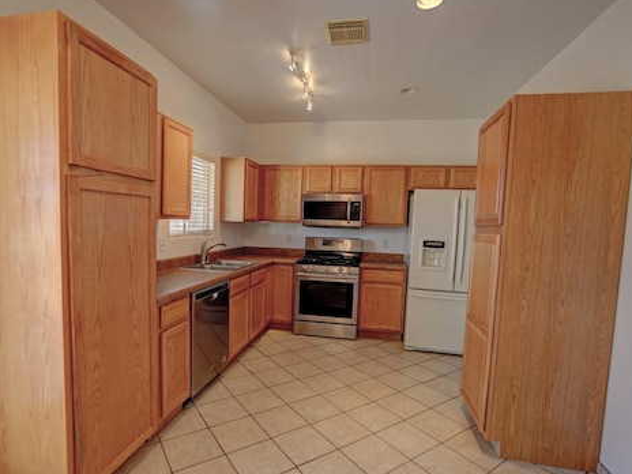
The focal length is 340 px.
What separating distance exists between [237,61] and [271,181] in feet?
5.88

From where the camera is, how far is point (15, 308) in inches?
55.2

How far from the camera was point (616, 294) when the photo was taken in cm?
196

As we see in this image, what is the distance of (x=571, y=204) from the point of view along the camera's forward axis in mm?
1984

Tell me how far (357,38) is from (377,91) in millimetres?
1148

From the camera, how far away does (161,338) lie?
2.07m

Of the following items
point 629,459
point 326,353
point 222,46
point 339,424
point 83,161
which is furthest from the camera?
point 326,353

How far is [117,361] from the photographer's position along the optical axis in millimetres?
1678

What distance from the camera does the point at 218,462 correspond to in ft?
6.22

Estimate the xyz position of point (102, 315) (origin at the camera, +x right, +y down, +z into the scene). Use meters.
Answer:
(-1.04, 0.38, 1.58)

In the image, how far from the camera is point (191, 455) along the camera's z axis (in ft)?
6.35

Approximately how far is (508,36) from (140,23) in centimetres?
270

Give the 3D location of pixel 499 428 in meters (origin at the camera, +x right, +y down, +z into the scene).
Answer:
(1.13, 1.19, 2.08)

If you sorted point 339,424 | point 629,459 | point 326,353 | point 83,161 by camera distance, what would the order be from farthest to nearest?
point 326,353, point 339,424, point 629,459, point 83,161

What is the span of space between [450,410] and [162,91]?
140 inches

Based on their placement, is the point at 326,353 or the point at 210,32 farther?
the point at 326,353

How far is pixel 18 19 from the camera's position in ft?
4.48

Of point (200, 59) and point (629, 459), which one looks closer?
point (629, 459)

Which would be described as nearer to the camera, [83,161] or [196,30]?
[83,161]

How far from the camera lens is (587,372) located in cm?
199

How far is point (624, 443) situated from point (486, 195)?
156 centimetres

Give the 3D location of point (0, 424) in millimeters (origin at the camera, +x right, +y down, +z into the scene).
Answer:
(-1433, 851, 1427)

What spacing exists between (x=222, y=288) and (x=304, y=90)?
2252mm
